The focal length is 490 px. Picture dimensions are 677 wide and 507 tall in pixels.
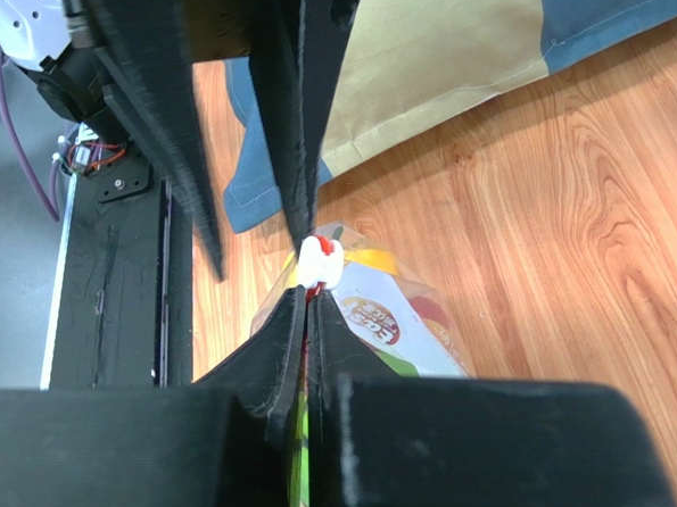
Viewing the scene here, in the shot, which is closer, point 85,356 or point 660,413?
point 660,413

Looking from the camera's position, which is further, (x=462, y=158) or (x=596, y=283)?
(x=462, y=158)

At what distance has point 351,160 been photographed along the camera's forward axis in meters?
0.416

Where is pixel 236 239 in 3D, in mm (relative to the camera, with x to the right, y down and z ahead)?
(-102, -14, 479)

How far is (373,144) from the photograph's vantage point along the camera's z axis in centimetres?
41.3

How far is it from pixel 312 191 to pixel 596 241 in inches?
12.28

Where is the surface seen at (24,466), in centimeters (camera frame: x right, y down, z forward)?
(-2.0, 1.4, 3.0)

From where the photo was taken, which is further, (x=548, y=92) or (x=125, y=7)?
(x=548, y=92)

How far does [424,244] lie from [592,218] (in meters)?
0.129

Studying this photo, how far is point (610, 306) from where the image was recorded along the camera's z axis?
1.201 feet

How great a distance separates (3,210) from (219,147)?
301 mm

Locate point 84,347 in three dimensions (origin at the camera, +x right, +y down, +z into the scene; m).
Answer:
(-0.251, 0.093, 0.468)

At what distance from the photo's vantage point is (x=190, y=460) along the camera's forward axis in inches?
1.22

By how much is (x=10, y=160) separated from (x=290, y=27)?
65.9 cm

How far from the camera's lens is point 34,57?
41.8 centimetres

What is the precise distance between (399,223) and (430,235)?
0.098 feet

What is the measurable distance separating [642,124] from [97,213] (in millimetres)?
541

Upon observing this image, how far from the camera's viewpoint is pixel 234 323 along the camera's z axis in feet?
1.449

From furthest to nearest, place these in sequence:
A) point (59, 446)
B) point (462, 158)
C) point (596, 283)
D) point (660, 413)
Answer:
point (462, 158) → point (596, 283) → point (660, 413) → point (59, 446)

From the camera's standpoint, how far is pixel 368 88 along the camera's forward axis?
1.280ft

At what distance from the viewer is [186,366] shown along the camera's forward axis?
442 millimetres

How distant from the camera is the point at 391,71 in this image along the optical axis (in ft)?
1.257

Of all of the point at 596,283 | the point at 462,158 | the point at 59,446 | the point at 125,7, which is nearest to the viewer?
the point at 59,446
